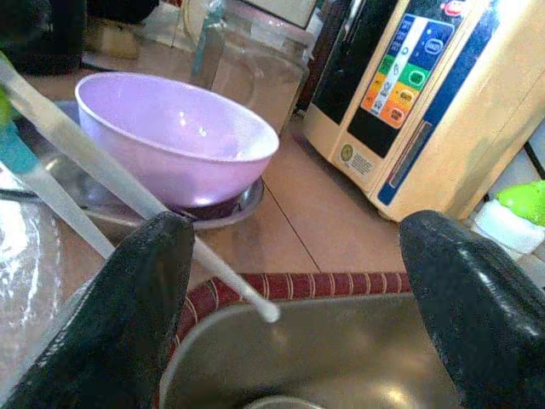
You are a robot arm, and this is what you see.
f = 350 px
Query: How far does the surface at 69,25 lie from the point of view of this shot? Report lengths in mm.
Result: About 369mm from the camera.
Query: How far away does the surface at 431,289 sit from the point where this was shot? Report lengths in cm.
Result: 8.3cm.
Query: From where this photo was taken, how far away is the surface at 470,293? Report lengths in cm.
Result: It's about 6.8cm away.
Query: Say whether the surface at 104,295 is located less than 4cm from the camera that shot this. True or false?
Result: false
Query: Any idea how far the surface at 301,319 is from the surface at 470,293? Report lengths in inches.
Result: Roughly 7.8in in a straight line.
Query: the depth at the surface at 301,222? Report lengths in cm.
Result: The depth is 30.9cm.
